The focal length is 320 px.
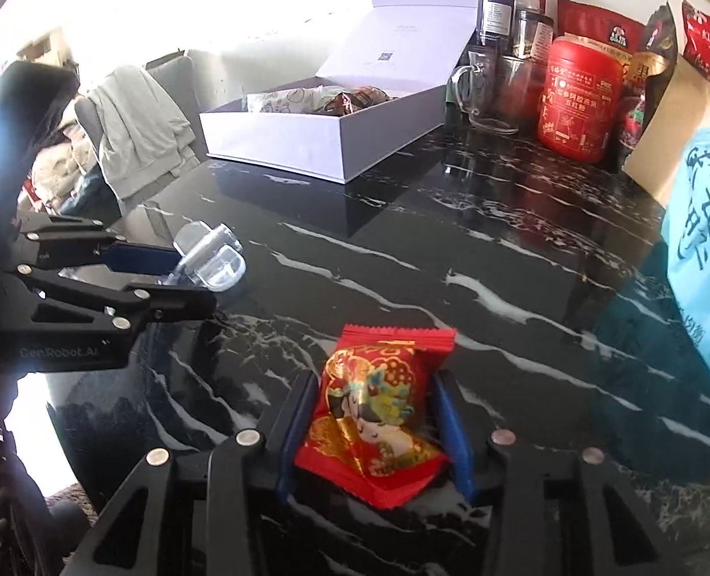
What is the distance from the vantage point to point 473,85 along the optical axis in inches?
12.44

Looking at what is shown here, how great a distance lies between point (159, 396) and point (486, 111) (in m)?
0.45

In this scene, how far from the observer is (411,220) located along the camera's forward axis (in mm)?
212

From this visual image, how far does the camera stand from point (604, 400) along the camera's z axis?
109 mm

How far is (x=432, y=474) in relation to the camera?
0.283 feet

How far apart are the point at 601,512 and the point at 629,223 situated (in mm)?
285

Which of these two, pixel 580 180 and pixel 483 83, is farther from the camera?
pixel 483 83

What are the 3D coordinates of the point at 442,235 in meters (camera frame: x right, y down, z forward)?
(0.057, -0.035, 0.199)

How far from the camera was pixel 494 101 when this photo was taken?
1.101 ft

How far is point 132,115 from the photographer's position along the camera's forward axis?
631 mm

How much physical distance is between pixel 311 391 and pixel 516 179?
0.26 meters

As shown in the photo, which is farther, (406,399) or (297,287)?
(297,287)

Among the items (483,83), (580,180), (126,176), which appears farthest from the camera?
(126,176)

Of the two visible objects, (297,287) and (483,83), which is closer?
(297,287)

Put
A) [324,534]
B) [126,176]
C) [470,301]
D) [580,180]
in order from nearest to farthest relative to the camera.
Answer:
[324,534]
[470,301]
[580,180]
[126,176]

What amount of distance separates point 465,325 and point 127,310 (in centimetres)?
15.5

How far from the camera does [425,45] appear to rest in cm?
35.4

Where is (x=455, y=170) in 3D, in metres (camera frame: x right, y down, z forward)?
(0.091, -0.109, 0.268)

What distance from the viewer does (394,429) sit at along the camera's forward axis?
0.307 ft

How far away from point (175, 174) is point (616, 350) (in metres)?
1.03

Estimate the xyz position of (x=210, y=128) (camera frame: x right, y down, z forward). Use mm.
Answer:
(-174, -189, 313)

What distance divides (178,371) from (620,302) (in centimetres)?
26.1

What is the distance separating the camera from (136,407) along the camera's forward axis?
0.12 meters
